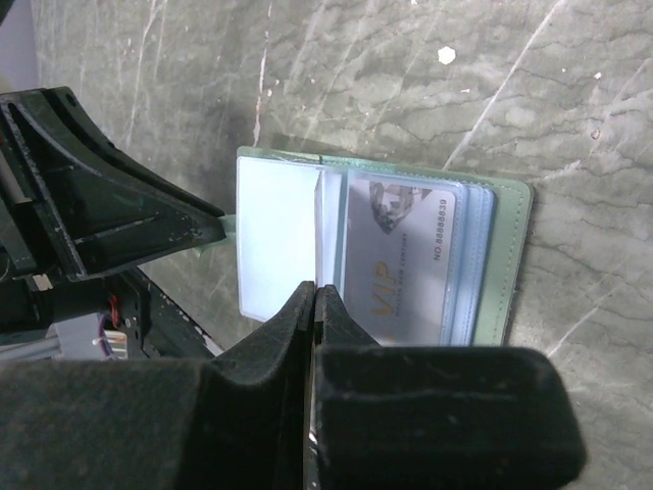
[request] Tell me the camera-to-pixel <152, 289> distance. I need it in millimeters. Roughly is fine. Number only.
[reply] 391
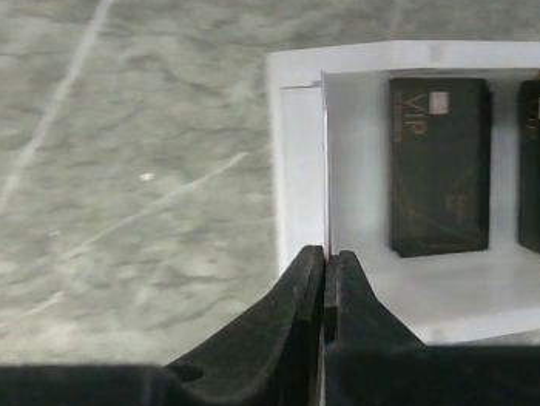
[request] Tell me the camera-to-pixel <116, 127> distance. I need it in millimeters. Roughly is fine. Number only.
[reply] 285
